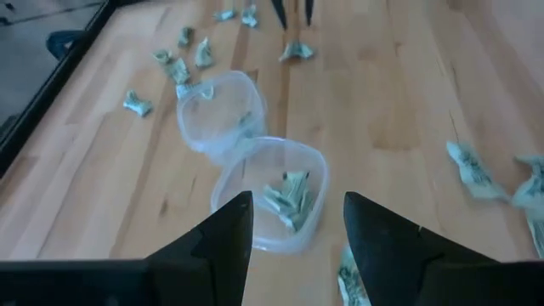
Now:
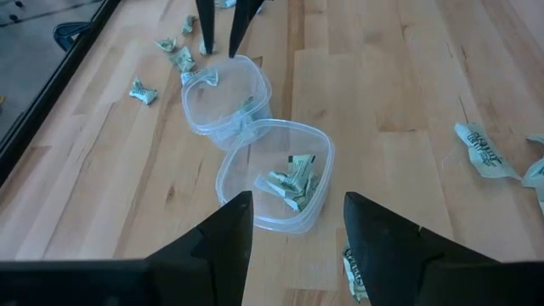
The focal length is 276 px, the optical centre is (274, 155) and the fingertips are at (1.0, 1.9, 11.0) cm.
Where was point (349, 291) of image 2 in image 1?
out of view
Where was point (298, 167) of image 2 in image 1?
[293, 185]
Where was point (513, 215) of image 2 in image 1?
[504, 235]
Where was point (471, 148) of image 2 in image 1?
[462, 167]
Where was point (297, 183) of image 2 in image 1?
[291, 199]
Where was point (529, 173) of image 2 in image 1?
[519, 193]
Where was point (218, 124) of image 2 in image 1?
[212, 138]
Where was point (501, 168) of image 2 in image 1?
[491, 188]
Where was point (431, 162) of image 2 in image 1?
[424, 181]
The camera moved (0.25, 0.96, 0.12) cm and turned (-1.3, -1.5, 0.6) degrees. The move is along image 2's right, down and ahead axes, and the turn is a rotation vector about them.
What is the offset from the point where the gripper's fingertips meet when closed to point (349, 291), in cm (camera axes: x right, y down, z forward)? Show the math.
Match in image 1: out of view, so can't triangulate
Depth ~ 20.2 cm
Right of the camera = (x - centre x) * depth / focal length = (349 - 274) * 20.2 / 276 = 5.5 cm
Down from the camera = (y - centre y) * depth / focal length = (291 - 155) * 20.2 / 276 = 10.0 cm
From the fingertips = (right, down, depth) - fingertips = (5.5, 10.0, 20.2) - (1.0, 1.9, 11.0) = (4.5, 8.1, 9.2) cm
Would the fingertips close on that exact spot? no
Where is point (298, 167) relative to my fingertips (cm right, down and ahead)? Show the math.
Match in image 1: (293, 185)
Lens distortion: small
Corrected for the turn = (293, 185) rotated by (1.3, 1.5, -0.6) degrees = (301, 178)
Shift in y = 178 - 167 = 11 px
Pixels from centre = 178 - 155 = 23 px
Depth = (focal length * move down - pixels from centre * move ahead) / shift = (276 * 0.96 - 23 * 0.12) / 11 = (264.96 - 2.76) / 11 = 262.2 / 11 = 23.8 cm
Right of the camera = (x - centre x) * depth / focal length = (298 - 274) * 23.8 / 276 = 2.1 cm
Down from the camera = (y - centre y) * depth / focal length = (167 - 155) * 23.8 / 276 = 1.0 cm
From the fingertips = (right, down, depth) - fingertips = (2.1, 1.0, 23.8) - (1.0, 1.9, 11.0) = (1.1, -0.9, 12.8) cm
Would the fingertips close on that exact spot? no
